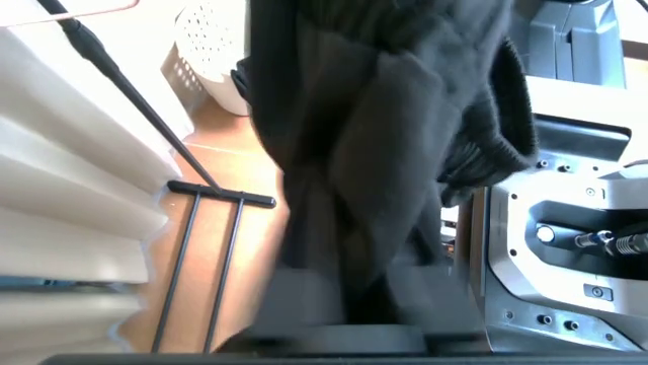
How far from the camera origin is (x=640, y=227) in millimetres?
302

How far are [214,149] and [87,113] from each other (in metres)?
0.605

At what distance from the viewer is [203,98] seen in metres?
1.408

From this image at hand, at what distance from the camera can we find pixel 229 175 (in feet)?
4.332

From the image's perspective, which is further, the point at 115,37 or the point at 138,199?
the point at 138,199

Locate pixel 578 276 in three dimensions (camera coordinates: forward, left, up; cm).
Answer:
(32.4, -25.7, -9.2)

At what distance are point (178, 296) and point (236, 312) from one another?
0.214 metres

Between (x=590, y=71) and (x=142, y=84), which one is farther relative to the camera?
(x=142, y=84)

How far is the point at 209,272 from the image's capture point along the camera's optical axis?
3.896 ft

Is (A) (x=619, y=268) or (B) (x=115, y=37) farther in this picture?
(B) (x=115, y=37)

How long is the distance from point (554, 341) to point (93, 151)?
0.999 meters

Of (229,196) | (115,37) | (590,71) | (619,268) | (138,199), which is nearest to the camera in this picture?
(619,268)

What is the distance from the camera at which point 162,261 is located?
1.193m

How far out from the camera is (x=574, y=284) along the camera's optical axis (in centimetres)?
32.2

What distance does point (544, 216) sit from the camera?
0.358m

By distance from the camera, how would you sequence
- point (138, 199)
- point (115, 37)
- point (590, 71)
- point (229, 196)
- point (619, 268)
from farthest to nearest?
point (229, 196) → point (138, 199) → point (115, 37) → point (590, 71) → point (619, 268)

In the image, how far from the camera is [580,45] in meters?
0.407

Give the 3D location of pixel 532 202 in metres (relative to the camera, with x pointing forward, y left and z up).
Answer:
(0.354, -0.230, -0.020)

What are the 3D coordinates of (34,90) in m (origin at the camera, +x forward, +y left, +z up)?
(0.633, 0.551, 0.180)

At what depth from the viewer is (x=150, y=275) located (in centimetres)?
117.1

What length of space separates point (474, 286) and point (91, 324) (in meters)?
1.062

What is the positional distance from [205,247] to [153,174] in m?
0.317

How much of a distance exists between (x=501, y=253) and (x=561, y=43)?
282 millimetres
